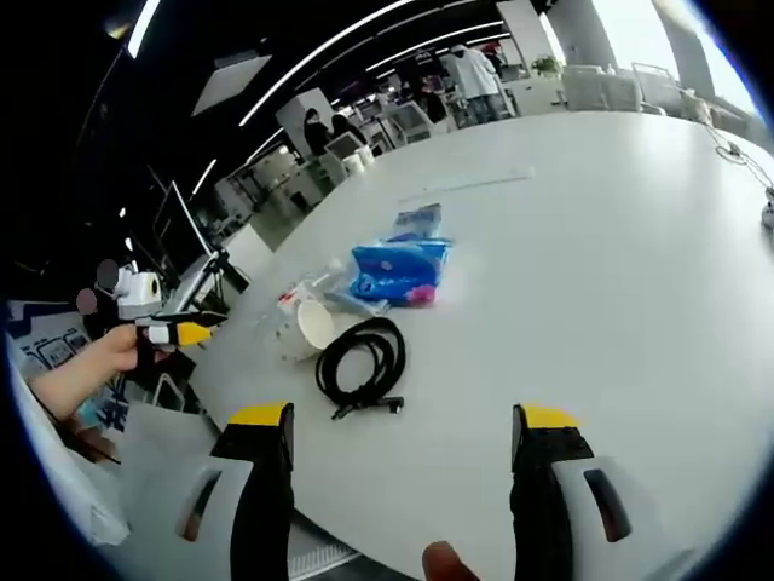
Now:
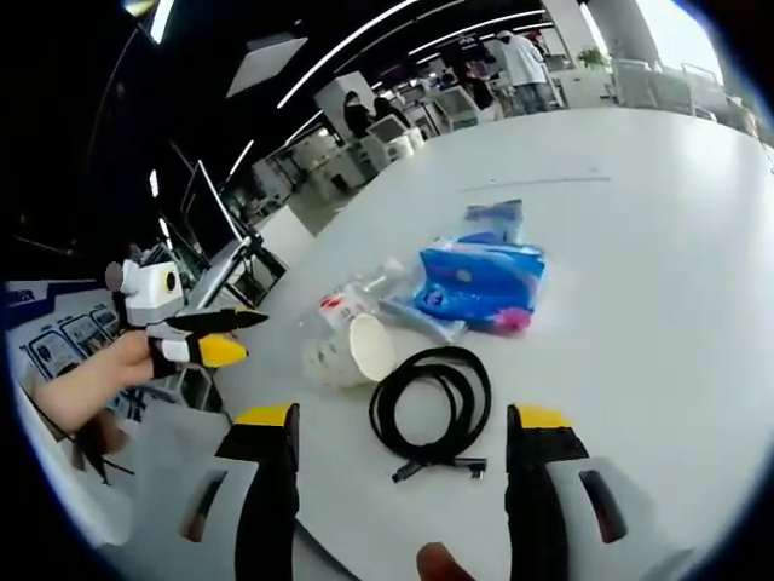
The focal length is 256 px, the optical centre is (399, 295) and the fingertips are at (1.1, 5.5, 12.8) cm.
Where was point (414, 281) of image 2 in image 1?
[349, 274]
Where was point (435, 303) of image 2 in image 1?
[366, 289]
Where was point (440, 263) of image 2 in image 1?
[368, 257]
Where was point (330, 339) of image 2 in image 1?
[285, 321]
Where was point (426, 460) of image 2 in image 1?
[357, 402]
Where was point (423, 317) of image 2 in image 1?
[357, 301]
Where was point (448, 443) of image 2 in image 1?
[372, 387]
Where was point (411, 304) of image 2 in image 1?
[348, 292]
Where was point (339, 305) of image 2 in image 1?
[293, 298]
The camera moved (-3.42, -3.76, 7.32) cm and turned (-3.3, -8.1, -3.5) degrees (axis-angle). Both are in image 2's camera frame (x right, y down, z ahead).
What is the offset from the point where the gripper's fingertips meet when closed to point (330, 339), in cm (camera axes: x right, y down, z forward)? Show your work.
Match in image 1: (285, 321)
Lens distortion: small
Without the rotation = (285, 321) rotated by (3.3, 8.1, 3.5) degrees = (326, 300)
Disparity in y = 300 - 339 = -39 px
Pixels from centre = 300 - 295 = 5 px
Depth = (focal length * move down - pixels from centre * move ahead) / disparity = (256 * (-3.76) - 5 * 7.32) / (-39) = (-962.56 - 36.6) / (-39) = -999.16 / (-39) = 25.6 cm
Right of the camera ≈ -7.2 cm
Down from the camera ≈ 4.6 cm
Offset = (right, down, depth) - fingertips = (-7.2, 4.6, 25.6) - (1.1, 5.5, 12.8) = (-8.3, -0.9, 12.8) cm
Is that point where the fingertips would close? no
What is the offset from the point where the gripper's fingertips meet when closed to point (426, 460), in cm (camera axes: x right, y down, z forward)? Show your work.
Match in image 1: (357, 402)
Lens distortion: too large to triangulate
Estimated depth ≈ 16.2 cm
Right of the camera ≈ 2.0 cm
Down from the camera ≈ 12.4 cm
Offset = (right, down, depth) - fingertips = (2.0, 12.4, 16.2) - (1.1, 5.5, 12.8) = (0.9, 6.9, 3.4) cm
Is that point where the fingertips would close? no
